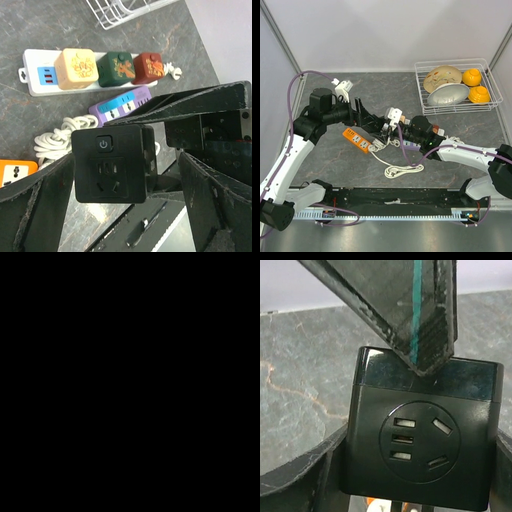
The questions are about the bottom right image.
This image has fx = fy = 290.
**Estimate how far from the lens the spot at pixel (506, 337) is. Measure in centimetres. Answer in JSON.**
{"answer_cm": 56.1}

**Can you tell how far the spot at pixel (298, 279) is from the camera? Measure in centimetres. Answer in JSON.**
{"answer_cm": 62.9}

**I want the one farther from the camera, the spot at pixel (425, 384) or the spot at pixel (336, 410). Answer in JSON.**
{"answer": "spot at pixel (336, 410)"}

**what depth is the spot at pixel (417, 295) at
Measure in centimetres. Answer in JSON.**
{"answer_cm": 7.8}

